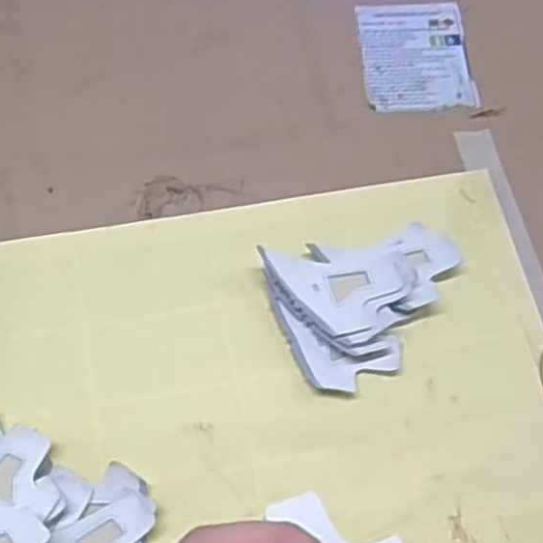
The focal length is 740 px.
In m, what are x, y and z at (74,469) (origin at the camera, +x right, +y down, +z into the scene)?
(-0.106, 0.107, 0.389)

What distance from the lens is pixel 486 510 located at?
0.401 metres

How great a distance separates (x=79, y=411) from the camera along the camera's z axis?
1.329 ft

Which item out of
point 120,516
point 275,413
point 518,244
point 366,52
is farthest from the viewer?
point 366,52

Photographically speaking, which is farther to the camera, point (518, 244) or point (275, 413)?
point (518, 244)

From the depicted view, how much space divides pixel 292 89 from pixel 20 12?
19.8 cm

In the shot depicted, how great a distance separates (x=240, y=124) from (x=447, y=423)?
226mm

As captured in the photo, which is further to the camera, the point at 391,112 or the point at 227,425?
the point at 391,112

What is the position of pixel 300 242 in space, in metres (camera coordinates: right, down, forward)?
(0.017, -0.017, 0.454)

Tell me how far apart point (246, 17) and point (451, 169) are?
0.174m

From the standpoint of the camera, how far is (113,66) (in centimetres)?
49.7

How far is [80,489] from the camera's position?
0.381m

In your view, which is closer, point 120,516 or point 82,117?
point 120,516

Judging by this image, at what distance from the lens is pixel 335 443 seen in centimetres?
40.8

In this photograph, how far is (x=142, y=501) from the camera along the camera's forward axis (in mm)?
380

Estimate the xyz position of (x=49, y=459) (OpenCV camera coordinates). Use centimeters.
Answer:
(-11.9, 10.1, 38.7)

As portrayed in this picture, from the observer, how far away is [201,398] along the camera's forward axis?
0.415 m

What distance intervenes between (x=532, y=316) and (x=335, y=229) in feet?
0.412

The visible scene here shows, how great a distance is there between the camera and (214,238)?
1.494 feet

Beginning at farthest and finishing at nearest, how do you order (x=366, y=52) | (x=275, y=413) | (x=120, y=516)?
(x=366, y=52)
(x=275, y=413)
(x=120, y=516)

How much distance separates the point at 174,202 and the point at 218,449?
15.7cm

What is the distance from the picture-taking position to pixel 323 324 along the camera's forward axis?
16.75 inches

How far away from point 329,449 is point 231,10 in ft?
1.009
